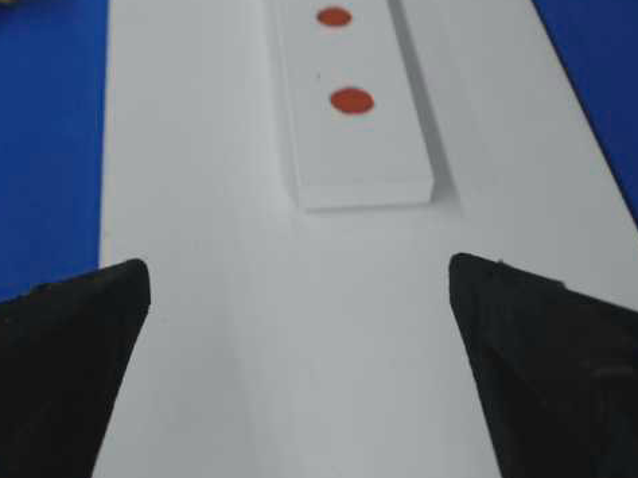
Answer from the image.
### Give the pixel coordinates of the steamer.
I can't find the steamer in this picture.

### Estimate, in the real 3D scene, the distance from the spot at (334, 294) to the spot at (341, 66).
It comes to 4.6 inches.

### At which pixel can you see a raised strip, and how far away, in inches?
(364, 171), 14.3 inches

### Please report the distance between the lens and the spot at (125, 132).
I'd estimate 15.5 inches.

